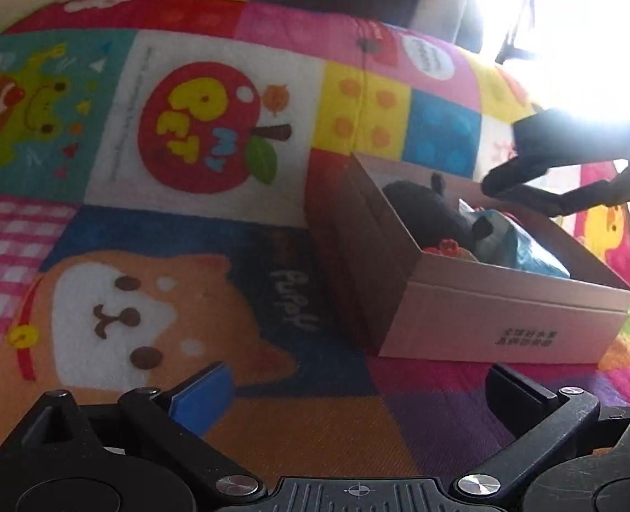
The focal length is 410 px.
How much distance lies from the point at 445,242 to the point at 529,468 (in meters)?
0.201

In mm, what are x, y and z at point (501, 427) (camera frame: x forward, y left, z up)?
(191, -100, -93)

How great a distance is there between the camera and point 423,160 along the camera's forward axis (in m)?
0.426

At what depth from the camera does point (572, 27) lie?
202.0cm

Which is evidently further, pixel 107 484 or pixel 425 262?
pixel 425 262

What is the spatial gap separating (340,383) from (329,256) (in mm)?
138

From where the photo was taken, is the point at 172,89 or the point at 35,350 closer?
the point at 35,350

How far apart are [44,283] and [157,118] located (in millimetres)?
197

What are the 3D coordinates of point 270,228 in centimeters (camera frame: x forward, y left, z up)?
(34.3, 3.8, 2.3)

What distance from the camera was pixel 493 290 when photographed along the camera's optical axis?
21.1 centimetres

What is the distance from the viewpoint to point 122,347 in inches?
7.26

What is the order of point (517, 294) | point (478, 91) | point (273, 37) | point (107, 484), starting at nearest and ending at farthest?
point (107, 484), point (517, 294), point (273, 37), point (478, 91)

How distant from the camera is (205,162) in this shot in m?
0.356

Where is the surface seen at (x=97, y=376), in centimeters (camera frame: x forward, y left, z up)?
(16.5, 10.2, -5.4)

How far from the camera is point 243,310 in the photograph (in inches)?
9.31

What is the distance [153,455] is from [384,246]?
190 mm

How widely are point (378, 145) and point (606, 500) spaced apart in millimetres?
396

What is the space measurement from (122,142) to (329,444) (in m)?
0.306

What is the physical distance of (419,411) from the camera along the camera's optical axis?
0.629ft

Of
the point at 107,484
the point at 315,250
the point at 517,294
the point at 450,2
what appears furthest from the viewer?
the point at 450,2

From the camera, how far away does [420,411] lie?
192 mm

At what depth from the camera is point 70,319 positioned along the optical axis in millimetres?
190

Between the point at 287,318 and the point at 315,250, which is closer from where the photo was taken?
the point at 287,318
